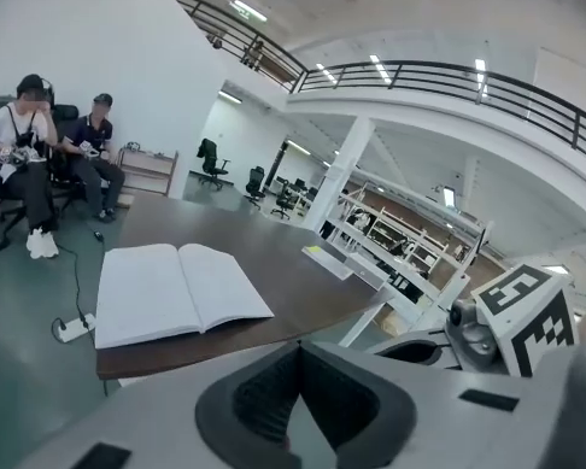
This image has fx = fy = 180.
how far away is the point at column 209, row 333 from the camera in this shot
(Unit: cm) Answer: About 31.1 cm.
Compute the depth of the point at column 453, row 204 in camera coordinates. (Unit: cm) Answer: 332.2 cm or so.
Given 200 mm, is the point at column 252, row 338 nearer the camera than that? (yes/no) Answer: no
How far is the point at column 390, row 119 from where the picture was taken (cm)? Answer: Looks like 230.8 cm.
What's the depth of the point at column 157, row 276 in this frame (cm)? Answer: Around 34.8 cm.
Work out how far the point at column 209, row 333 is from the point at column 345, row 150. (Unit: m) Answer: It's about 3.206 m.
